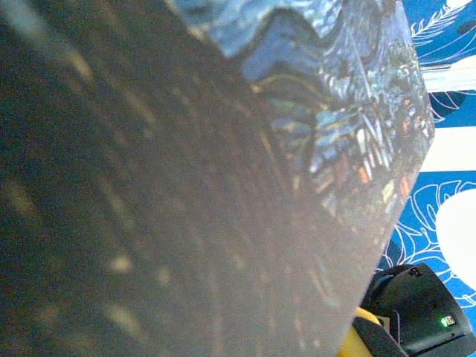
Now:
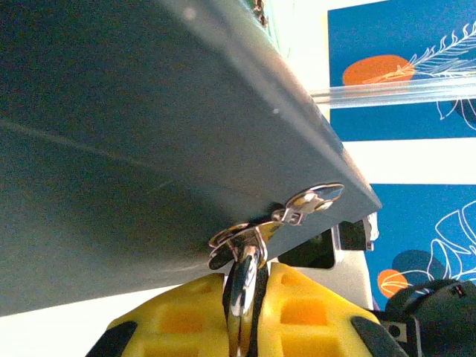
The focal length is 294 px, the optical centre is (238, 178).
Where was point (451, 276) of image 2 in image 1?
[406, 257]
